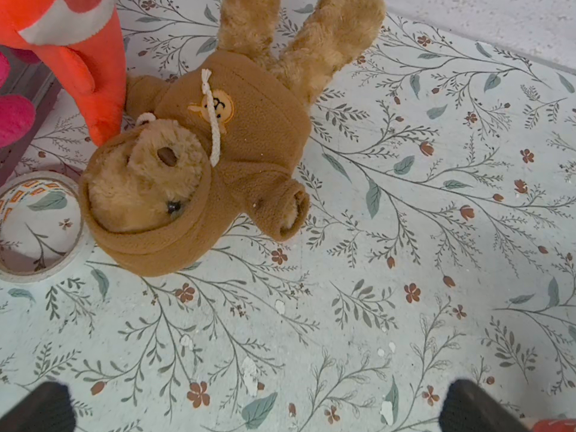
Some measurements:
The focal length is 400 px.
the brown teddy seen at <205, 154> lateral position vs fingertips (cm; use signs: + is right): -4.6
TCP to the brown teddy seen at <205, 154> along tool axis (cm): 20.8
lateral correction for the tape roll seen at <32, 224> (cm; count right as positive): -20.8
the tape roll seen at <32, 224> offset from the gripper tips along pointing direction (cm): 23.7
